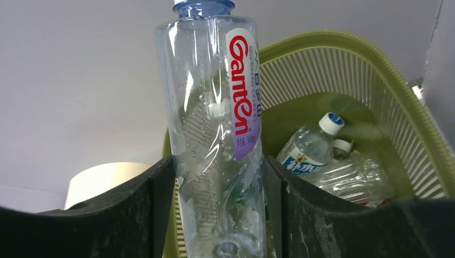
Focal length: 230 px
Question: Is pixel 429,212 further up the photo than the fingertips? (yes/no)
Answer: No.

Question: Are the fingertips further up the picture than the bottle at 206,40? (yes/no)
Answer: No.

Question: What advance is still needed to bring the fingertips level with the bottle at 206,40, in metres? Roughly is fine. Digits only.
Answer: 0.03

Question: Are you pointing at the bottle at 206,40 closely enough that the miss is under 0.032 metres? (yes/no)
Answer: No.

